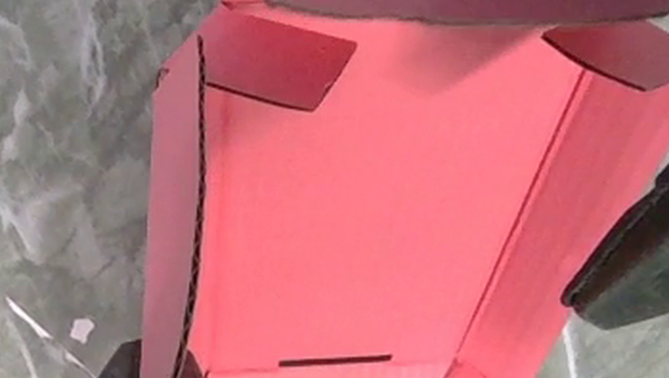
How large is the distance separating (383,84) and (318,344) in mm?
79

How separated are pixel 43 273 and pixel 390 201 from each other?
0.331ft

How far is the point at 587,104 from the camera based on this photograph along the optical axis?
174 millimetres

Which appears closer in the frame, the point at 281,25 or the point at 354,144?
the point at 281,25

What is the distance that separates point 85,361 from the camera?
232 mm

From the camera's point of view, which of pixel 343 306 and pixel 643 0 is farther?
pixel 343 306

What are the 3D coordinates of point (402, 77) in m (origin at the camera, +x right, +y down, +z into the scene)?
(0.012, -0.021, 0.166)

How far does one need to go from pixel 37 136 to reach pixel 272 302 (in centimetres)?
7.6

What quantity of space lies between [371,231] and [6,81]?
10.0 centimetres

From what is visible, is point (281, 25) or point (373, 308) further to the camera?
point (373, 308)

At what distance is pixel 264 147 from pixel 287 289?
44mm

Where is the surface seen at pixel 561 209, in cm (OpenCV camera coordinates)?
(4.8, 0.5, 19.0)

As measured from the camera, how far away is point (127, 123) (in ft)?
0.709

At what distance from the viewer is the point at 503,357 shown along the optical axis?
217mm

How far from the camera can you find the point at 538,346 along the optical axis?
0.208 meters

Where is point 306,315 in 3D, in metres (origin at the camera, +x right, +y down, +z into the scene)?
(-0.007, 0.032, 0.207)

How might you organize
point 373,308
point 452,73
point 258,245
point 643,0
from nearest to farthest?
point 643,0 < point 452,73 < point 258,245 < point 373,308

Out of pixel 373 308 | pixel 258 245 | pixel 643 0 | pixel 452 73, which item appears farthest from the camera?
pixel 373 308

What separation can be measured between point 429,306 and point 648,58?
0.082 meters

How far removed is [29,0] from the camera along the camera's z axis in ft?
0.656

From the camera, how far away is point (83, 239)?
221mm

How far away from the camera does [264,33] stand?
0.150 metres

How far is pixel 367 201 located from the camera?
18.7cm
